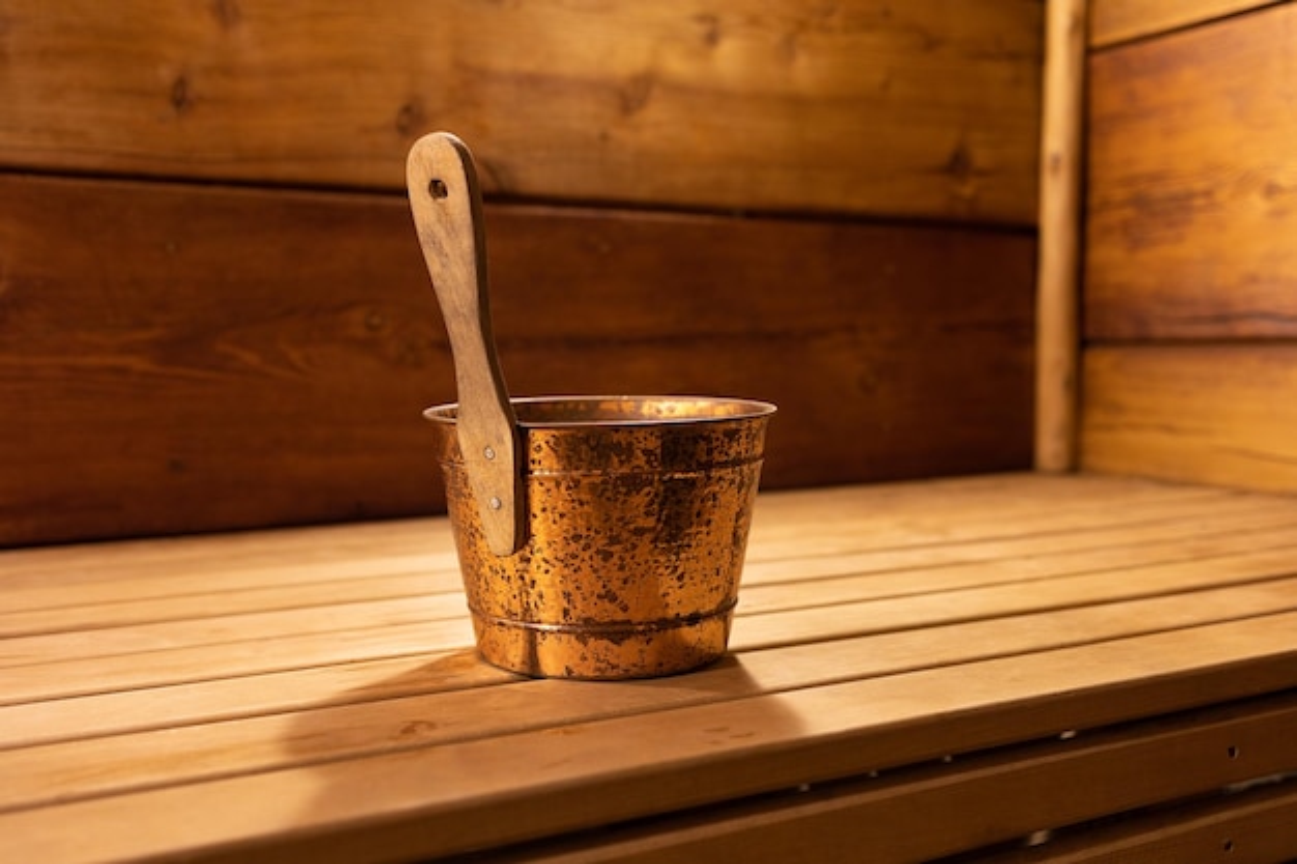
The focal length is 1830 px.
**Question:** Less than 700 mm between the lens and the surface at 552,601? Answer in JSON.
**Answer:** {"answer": false}

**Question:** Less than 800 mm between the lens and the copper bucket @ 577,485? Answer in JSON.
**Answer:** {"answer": false}

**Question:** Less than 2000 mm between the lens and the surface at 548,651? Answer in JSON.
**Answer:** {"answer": true}

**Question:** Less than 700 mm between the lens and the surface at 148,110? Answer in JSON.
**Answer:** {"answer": false}

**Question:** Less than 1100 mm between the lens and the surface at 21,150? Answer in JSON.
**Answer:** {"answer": false}

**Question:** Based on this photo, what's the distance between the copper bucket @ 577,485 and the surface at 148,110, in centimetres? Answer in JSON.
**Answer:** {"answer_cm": 73.2}

